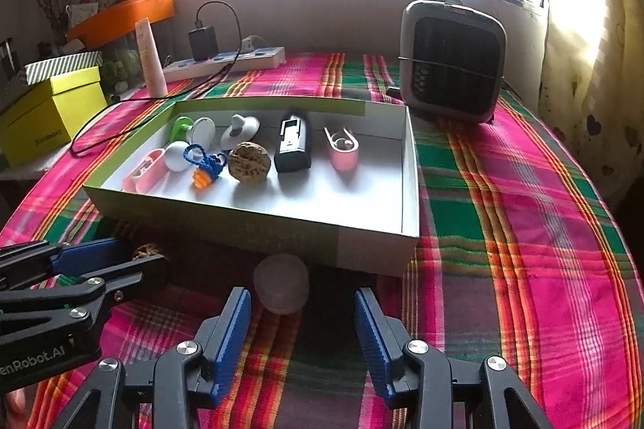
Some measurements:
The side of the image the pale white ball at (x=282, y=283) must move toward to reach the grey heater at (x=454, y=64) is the right.
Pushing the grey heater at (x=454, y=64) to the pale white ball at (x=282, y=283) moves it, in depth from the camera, closer
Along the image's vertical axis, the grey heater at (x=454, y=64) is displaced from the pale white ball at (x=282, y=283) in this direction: up.
